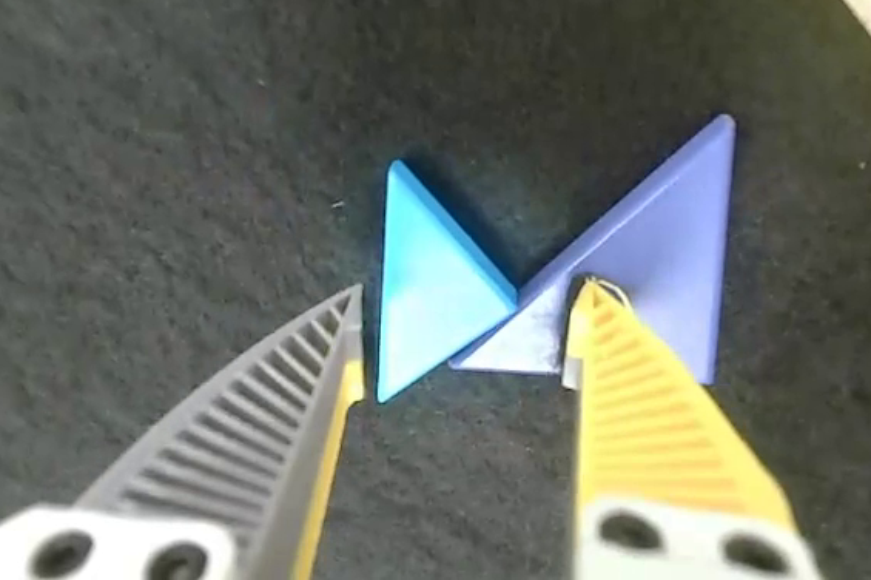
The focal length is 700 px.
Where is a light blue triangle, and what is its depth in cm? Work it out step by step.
Pixel: (430, 279)
Edge pixels: (380, 281), (513, 287)
Size in the image = sqrt((513 - 380)**2 + (287 - 281)**2) = 133 px
Real size ~ 2.3 cm
Distance = focal length * real size / size in the image = 700 * 2.3 / 133 = 12.1 cm
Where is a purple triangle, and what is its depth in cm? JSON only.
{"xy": [669, 247], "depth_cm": 11.4}
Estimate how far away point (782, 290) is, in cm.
11.6
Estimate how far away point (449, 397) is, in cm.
13.2
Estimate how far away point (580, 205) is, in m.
0.12
